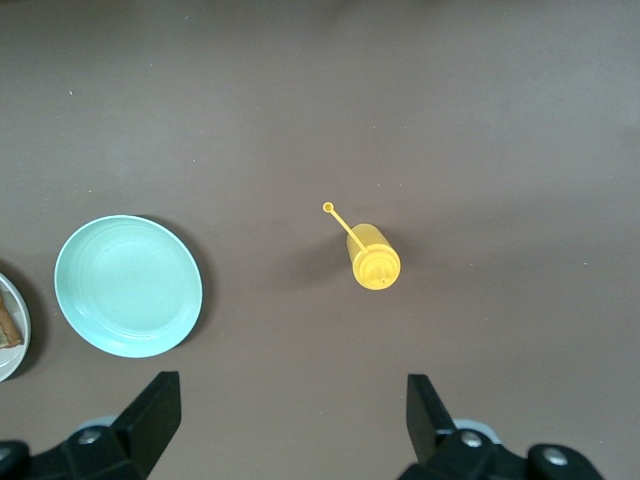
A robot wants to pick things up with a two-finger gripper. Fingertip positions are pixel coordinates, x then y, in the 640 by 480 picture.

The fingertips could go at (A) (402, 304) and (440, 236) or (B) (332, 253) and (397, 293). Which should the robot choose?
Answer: B

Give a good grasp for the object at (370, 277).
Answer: [[356, 287], [375, 229]]

